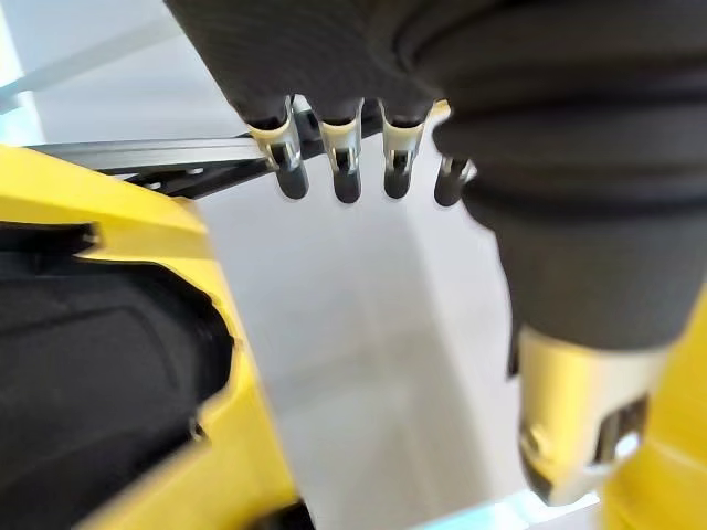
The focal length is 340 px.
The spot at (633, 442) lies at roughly 72 mm from the camera.
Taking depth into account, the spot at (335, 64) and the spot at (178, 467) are 192 mm apart.
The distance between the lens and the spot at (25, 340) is 147 mm.
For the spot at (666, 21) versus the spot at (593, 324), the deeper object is the spot at (593, 324).
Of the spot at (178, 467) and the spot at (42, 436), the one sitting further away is the spot at (178, 467).
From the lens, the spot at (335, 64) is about 73 mm away.
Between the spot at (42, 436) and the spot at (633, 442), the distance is 198 mm.
